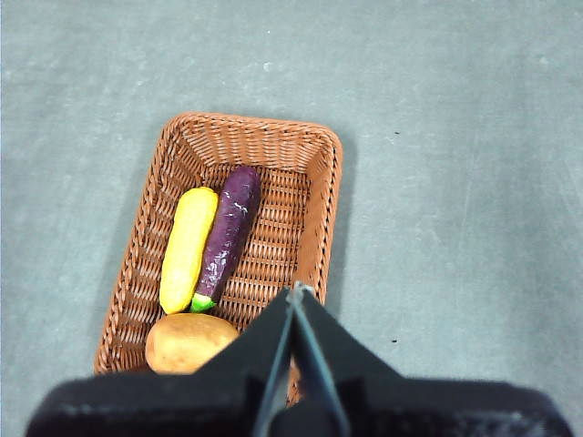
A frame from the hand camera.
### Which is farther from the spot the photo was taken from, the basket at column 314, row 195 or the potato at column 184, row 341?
The basket.

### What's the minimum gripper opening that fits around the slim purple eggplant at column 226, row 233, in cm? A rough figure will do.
4 cm.

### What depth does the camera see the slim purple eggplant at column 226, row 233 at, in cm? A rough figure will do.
41 cm.

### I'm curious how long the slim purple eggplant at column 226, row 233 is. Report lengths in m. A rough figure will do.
0.14 m.

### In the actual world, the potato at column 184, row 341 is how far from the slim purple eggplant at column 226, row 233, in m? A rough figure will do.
0.11 m.

